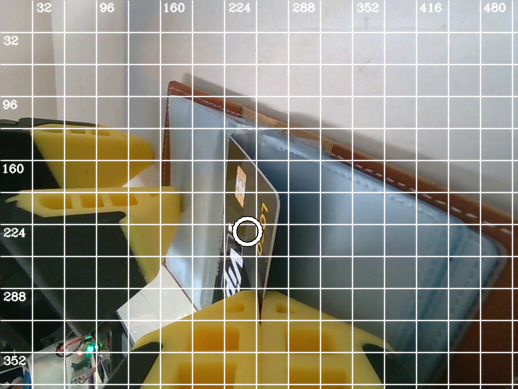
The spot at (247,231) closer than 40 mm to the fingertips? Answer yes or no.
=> Yes.
